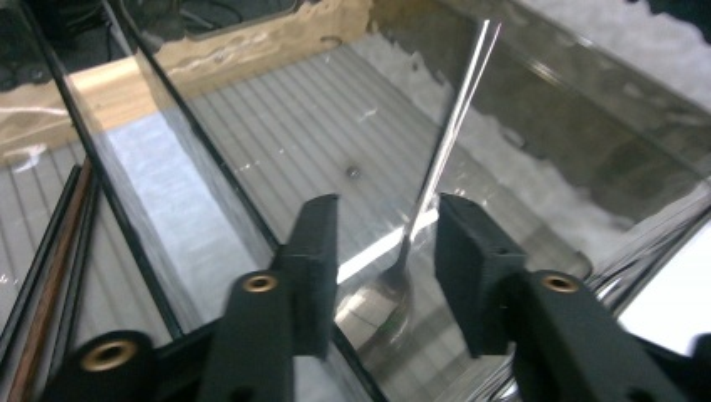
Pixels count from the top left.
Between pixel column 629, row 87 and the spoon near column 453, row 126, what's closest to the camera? Pixel column 629, row 87
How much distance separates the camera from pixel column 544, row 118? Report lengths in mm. Around 217 mm
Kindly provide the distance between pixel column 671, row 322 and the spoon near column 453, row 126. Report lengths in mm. Around 164 mm
